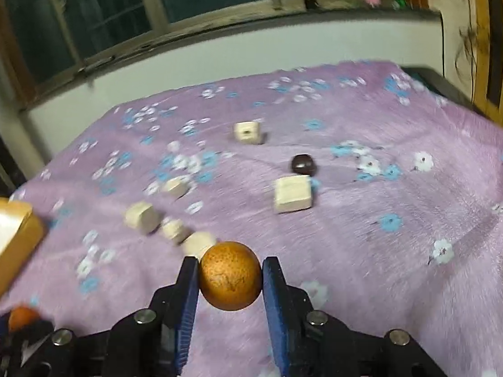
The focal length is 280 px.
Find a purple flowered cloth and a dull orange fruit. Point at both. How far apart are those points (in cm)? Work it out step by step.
Purple flowered cloth: at (435, 229), depth ≈ 18.8 cm
Dull orange fruit: at (230, 281), depth ≈ 11.0 cm
Offset in the image plane ≈ 17.7 cm
Depth offset = 18.8 - 11.0 = 7.8 cm
Straight-line distance = √(offset in the image plane² + depth offset²) = √(17.7² + 7.8²) = 19.3 cm
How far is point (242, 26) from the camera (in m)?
1.097
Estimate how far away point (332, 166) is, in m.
0.292
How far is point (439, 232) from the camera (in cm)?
18.4
